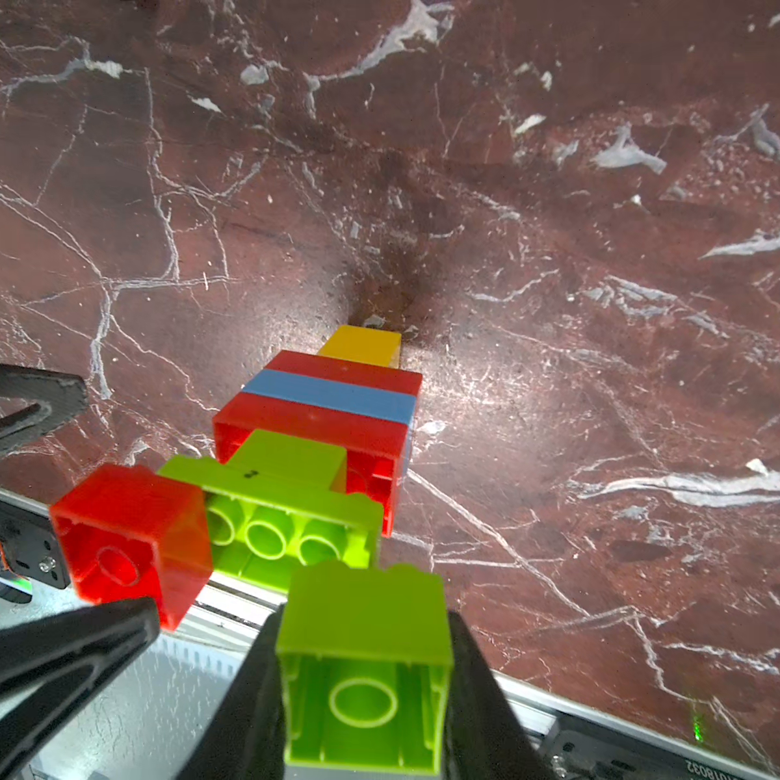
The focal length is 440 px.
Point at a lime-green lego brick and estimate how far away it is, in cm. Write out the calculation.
Pixel: (364, 645)
Edges: (279, 660), (451, 672)
Size in pixels = √((451 - 279)² + (672 - 660)²) = 172 px
Physical size ≈ 3.1 cm
Depth = focal length · physical size / size in pixels = 440 · 3.1 / 172 = 7.9 cm
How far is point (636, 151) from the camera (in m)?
0.169
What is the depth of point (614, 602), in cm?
25.9
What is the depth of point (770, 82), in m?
0.151
